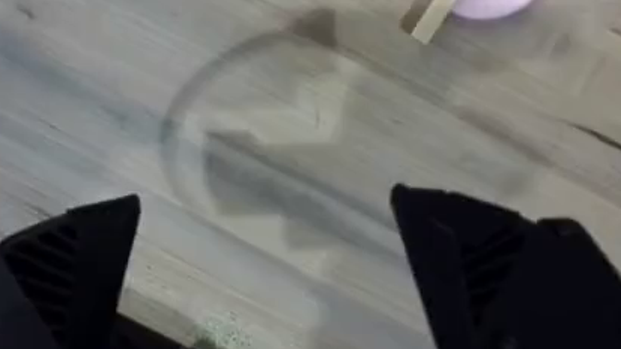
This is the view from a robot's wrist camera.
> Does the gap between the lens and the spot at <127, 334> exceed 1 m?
no
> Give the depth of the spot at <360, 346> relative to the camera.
41.6 cm
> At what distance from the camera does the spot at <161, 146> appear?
36.9 cm
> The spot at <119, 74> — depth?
35.5 cm
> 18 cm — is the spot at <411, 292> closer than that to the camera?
no
